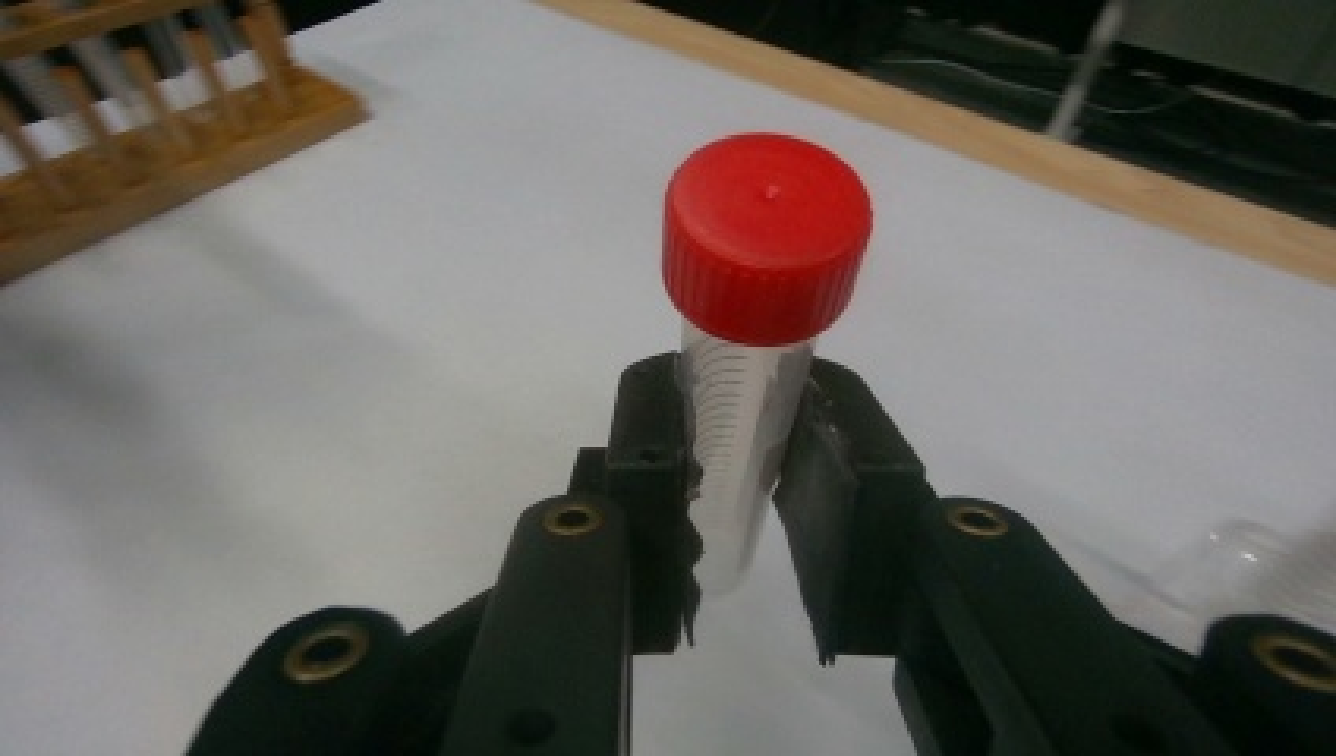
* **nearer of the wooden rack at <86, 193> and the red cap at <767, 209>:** The red cap
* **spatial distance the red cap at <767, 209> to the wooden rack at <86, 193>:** 433 millimetres
